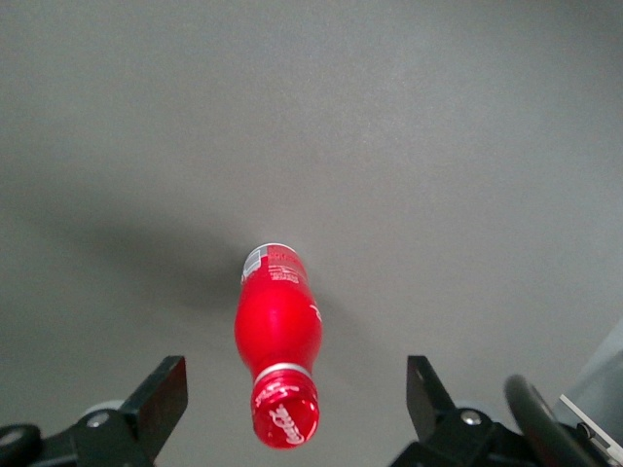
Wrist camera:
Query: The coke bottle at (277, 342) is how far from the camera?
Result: 6.8 inches
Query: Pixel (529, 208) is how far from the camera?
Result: 13.3 inches
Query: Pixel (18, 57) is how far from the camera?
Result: 9.8 inches
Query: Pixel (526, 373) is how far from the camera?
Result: 15.0 inches
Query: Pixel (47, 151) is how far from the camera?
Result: 10.5 inches
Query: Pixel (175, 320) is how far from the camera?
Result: 12.2 inches
